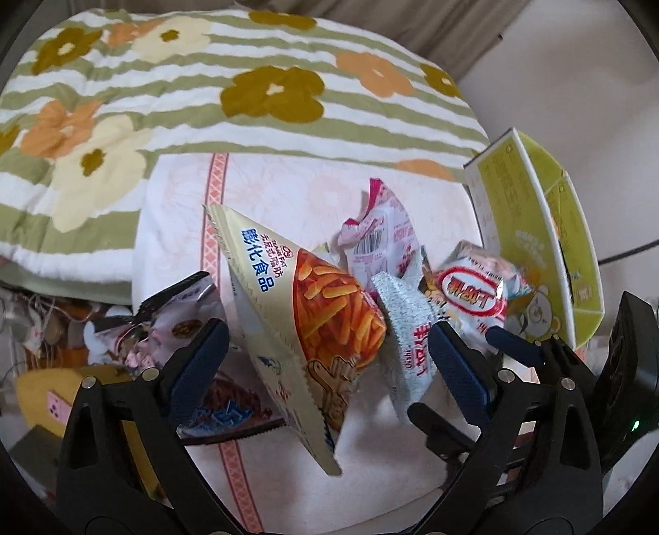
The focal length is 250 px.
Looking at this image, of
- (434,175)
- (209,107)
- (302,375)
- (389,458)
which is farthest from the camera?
(434,175)

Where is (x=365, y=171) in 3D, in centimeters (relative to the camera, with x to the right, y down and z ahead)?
(3.9, -8.7, 26.0)

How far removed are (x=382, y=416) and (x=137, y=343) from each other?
193 mm

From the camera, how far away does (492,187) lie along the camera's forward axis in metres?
0.272

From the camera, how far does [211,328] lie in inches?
3.55

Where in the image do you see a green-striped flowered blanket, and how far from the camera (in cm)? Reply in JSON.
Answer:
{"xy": [206, 91], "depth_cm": 40.6}

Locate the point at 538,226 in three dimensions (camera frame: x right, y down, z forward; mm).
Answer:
(225, -28, 203)

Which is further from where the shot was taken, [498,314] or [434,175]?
[434,175]

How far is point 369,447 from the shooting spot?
169 mm

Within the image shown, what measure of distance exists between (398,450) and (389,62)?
3.245ft

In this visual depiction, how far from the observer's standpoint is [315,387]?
7.9 cm

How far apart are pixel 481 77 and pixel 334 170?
1.133 meters

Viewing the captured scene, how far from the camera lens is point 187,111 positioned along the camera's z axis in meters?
0.373

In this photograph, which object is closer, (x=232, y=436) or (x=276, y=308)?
(x=276, y=308)

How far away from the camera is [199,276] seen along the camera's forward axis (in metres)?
0.101

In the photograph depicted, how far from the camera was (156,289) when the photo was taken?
0.154 meters

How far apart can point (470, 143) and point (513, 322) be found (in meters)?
0.638

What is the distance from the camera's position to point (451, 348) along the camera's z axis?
0.285ft
